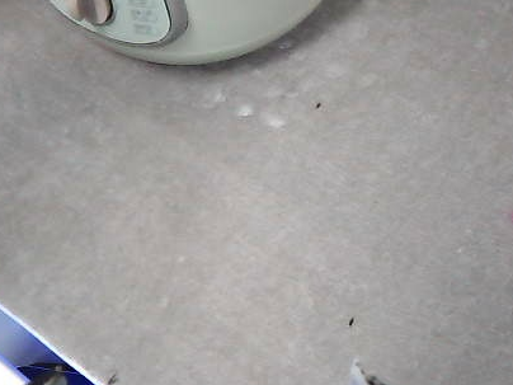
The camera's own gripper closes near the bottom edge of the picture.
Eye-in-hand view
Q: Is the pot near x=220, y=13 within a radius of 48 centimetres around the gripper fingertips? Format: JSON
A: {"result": true}
